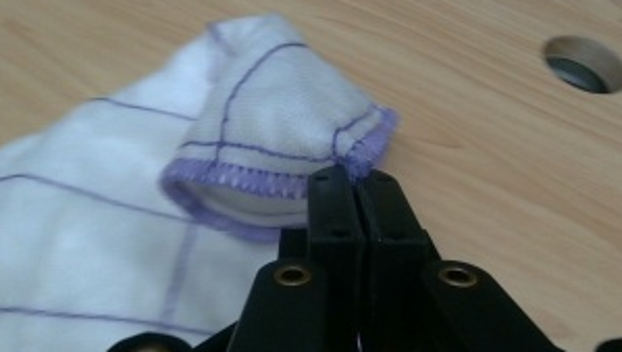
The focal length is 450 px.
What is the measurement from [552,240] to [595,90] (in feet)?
0.440

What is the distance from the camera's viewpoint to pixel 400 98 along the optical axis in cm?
23.5

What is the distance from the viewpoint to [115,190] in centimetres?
17.0

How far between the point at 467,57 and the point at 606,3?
12.5 cm

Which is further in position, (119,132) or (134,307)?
(119,132)

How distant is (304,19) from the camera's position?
0.266 metres

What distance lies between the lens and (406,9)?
28.0 centimetres

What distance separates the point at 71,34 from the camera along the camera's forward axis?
0.793 ft

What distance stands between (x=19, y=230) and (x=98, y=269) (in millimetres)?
30

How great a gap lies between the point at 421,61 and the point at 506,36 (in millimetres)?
62

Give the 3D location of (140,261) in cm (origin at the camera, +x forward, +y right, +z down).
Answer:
(15.8, -6.0, 3.0)

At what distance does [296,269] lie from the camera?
7.4cm

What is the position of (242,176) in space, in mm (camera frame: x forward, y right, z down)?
(143, -22, 0)

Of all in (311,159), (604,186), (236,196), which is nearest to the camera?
(311,159)

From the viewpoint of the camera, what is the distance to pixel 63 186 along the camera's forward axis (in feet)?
0.545

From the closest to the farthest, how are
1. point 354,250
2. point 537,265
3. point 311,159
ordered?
point 354,250 < point 311,159 < point 537,265

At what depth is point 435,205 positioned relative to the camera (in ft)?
0.652

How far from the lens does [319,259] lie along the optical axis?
0.078m

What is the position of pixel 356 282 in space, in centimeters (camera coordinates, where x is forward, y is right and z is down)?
(7.9, 0.8, 1.9)

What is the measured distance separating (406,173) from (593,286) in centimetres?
8.8

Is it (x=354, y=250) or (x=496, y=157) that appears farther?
(x=496, y=157)

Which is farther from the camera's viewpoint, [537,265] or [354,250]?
[537,265]

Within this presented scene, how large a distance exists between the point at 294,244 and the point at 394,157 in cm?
13.1
